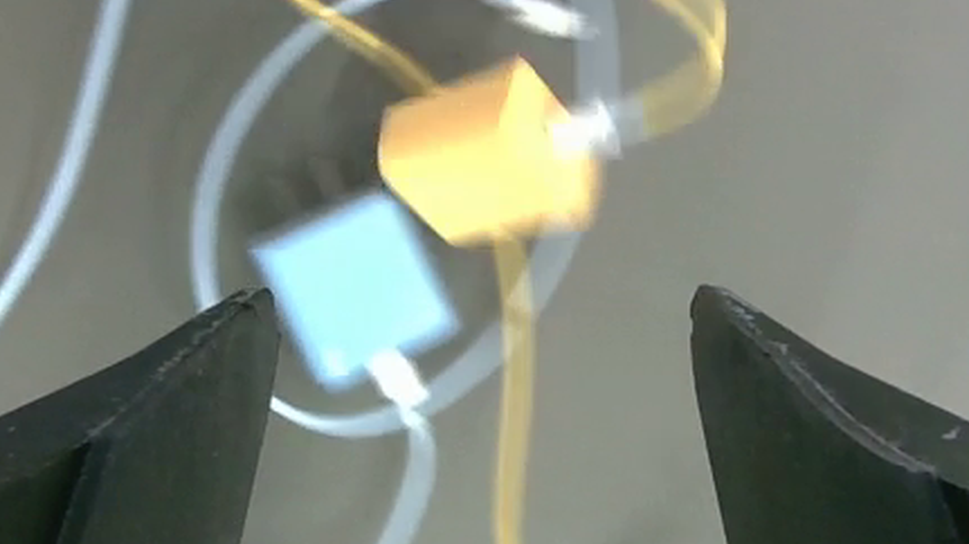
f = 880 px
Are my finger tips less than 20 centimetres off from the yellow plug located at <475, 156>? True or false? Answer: true
